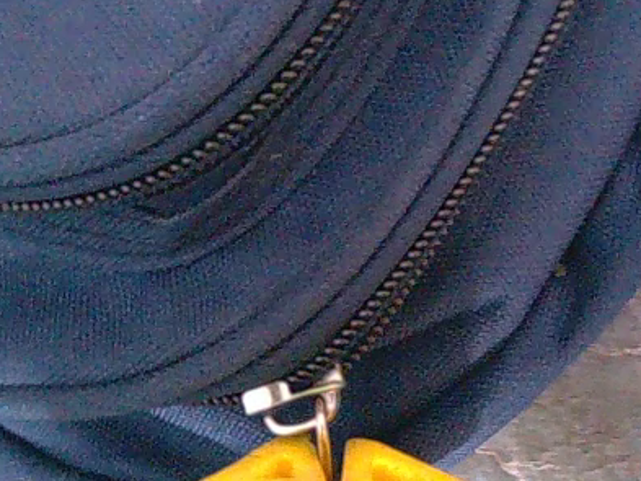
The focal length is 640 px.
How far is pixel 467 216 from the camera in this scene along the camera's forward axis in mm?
103

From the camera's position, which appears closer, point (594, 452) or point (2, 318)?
point (2, 318)

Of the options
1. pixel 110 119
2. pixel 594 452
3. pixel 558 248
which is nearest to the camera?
pixel 110 119

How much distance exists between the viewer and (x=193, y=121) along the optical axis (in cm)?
8.2

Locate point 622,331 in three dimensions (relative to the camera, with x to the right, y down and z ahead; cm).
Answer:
(6.5, 2.0, 13.4)

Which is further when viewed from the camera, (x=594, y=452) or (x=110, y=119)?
(x=594, y=452)

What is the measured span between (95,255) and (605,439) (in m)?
0.109

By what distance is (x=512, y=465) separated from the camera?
0.140 m

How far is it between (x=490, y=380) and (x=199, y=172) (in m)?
0.058

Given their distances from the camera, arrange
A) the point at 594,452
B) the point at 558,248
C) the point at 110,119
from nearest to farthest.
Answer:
the point at 110,119
the point at 558,248
the point at 594,452

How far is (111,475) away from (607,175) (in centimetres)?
10.2

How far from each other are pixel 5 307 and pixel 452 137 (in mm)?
71

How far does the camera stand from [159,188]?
0.088 m

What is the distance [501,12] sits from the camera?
0.087m

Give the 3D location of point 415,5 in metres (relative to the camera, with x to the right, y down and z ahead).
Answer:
(0.013, -0.033, 0.088)

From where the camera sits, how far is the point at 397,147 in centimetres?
9.1

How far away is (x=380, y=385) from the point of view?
10.7 cm

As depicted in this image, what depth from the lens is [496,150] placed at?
0.101 meters

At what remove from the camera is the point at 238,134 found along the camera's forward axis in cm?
8.5

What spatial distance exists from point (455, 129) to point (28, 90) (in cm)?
5.8

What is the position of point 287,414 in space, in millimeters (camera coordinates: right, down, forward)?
(-5, 27, 99)

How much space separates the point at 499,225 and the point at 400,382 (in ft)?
0.101

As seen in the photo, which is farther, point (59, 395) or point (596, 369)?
point (596, 369)
